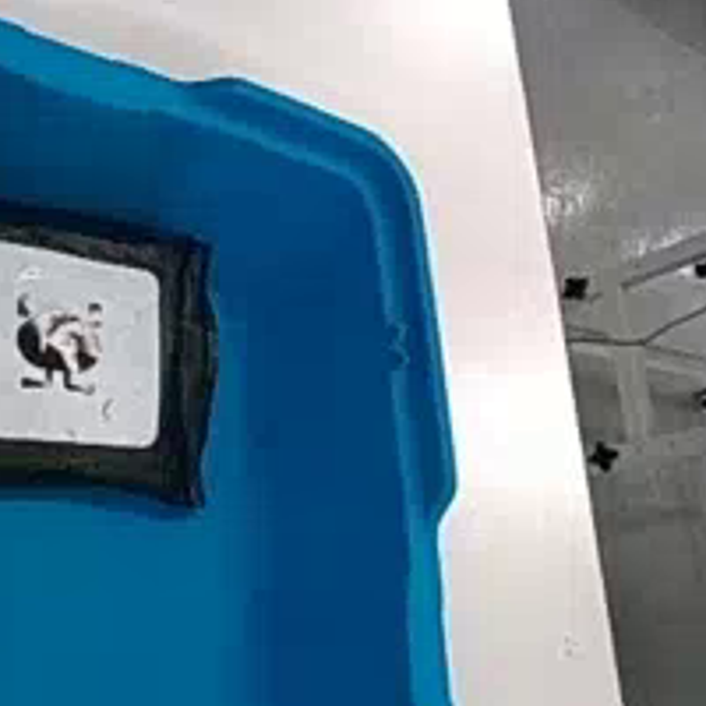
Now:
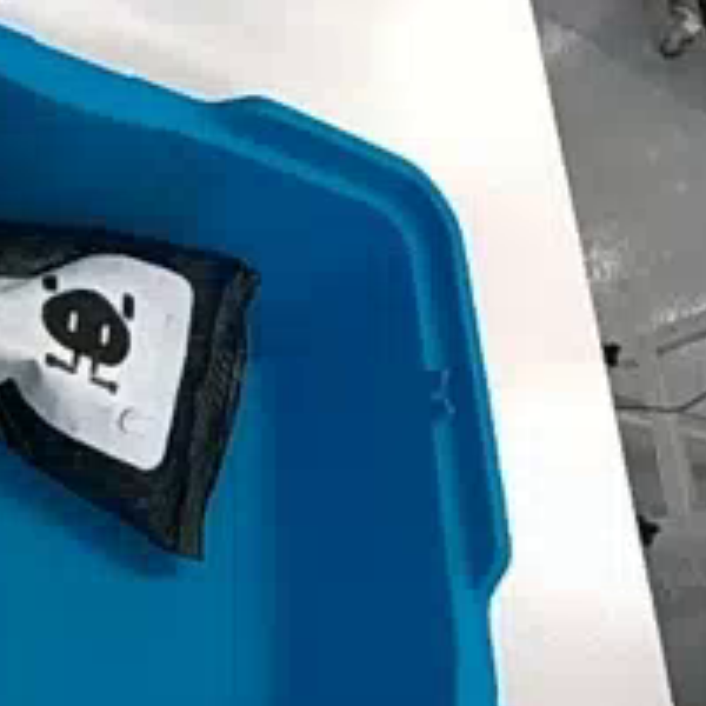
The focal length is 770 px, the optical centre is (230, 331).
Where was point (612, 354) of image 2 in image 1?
[580, 289]
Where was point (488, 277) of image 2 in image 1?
[451, 228]
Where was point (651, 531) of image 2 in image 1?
[609, 456]
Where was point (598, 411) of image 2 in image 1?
[550, 353]
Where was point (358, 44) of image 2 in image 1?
[329, 2]
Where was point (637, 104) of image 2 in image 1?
[614, 34]
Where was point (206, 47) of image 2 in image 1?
[183, 11]
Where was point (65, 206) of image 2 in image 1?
[56, 178]
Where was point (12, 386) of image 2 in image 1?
moved
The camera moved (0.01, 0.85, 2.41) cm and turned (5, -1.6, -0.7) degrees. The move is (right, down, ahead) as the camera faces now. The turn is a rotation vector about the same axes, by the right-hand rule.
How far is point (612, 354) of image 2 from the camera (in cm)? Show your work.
In image 1: (580, 289)
Lens distortion: small
Corrected for the turn = (580, 289) rotated by (-5, 1.6, 0.7) degrees = (606, 361)
Shift in y = 361 − 354 = 7 px, too small to triangulate
Estimated depth ≈ 116.6 cm
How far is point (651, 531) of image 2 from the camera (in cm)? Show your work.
In image 1: (609, 456)
Lens distortion: small
Corrected for the turn = (609, 456) rotated by (-5, 1.6, 0.7) degrees = (642, 533)
Shift in x = 642 − 651 = -9 px, too small to triangulate
Estimated depth ≈ 105.2 cm
